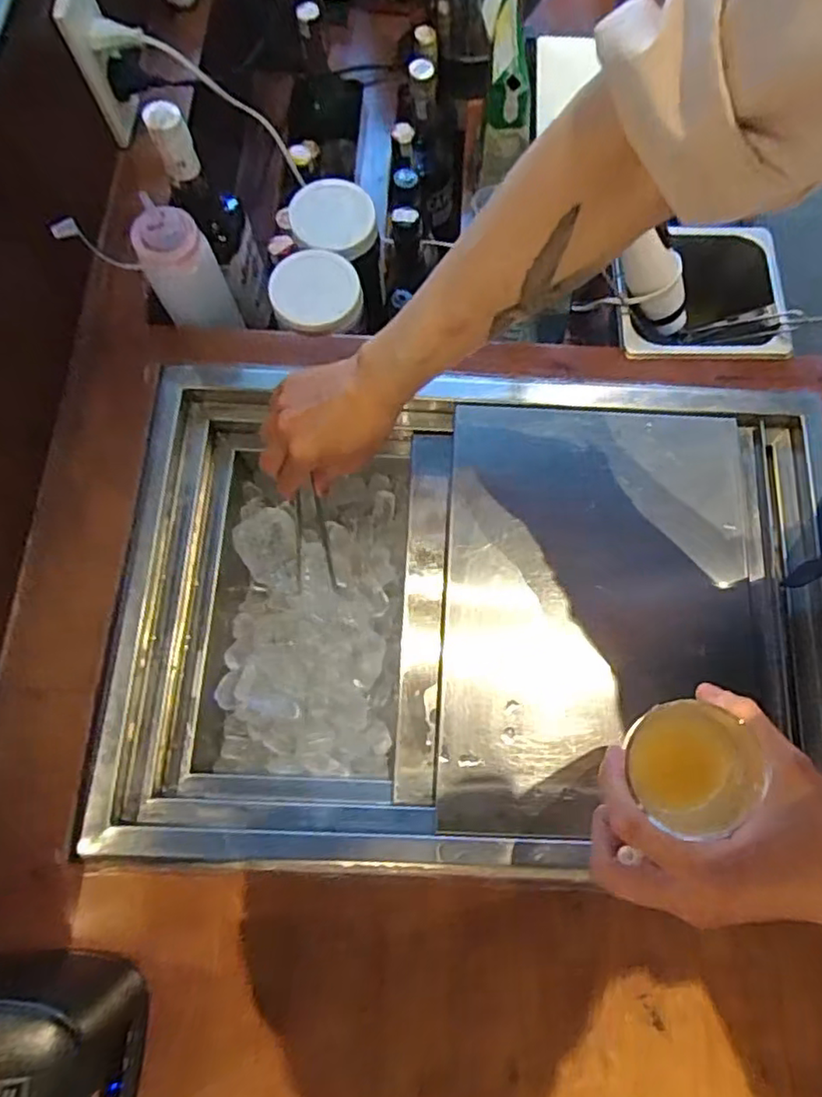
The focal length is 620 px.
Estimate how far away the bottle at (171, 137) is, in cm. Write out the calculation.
Edge pixels: (154, 100), (192, 181)
Real size ≈ 8.0 cm
Size in the image = √((192 - 154)² + (181 - 100)²) = 89 px
Depth = focal length · real size / size in the image = 620 · 8.0 / 89 = 55.7 cm
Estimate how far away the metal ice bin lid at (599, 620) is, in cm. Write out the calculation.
Edge pixels: (583, 411), (583, 838)
Real size ≈ 37.7 cm
Size in the image = 838 - 411 = 427 px
Depth = focal length · real size / size in the image = 620 · 37.7 / 427 = 54.7 cm
